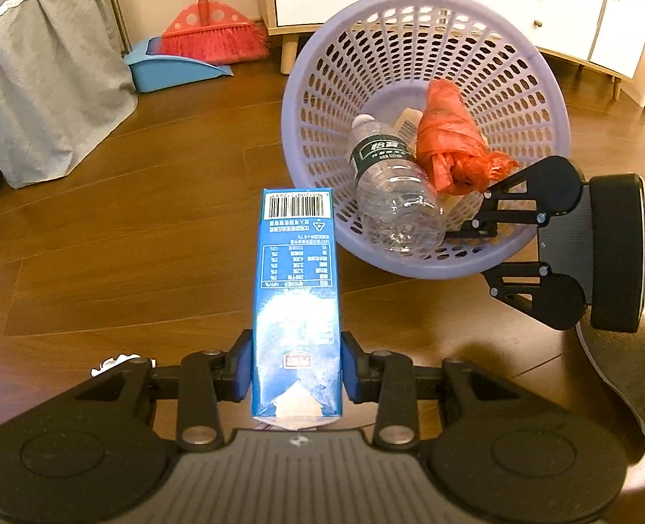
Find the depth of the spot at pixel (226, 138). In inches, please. 20.9
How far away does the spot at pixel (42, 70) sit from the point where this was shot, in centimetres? 37.3
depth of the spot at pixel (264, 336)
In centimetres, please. 13.6
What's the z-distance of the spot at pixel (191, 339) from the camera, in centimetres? 33.2
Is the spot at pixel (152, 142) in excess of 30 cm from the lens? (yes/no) Yes.
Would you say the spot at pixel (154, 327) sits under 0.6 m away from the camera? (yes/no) Yes.
